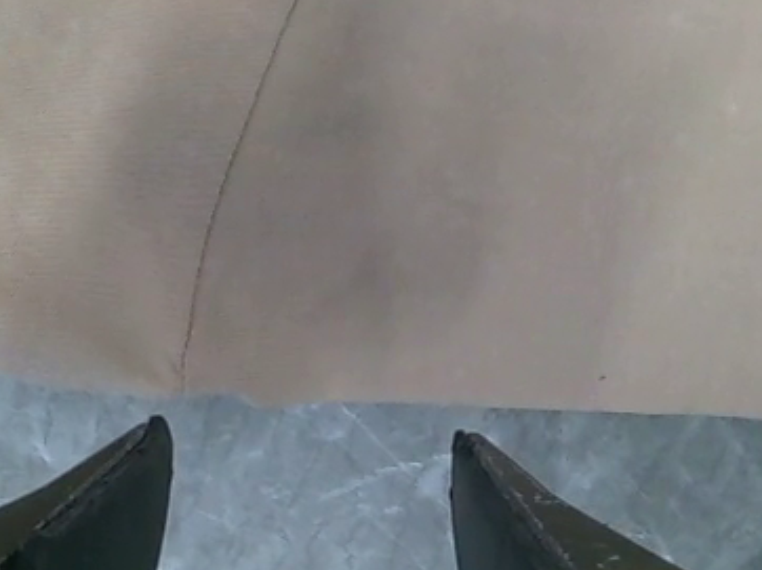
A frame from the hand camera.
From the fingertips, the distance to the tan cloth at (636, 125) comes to 9.9 cm.
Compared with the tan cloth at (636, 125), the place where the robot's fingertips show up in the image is lower.
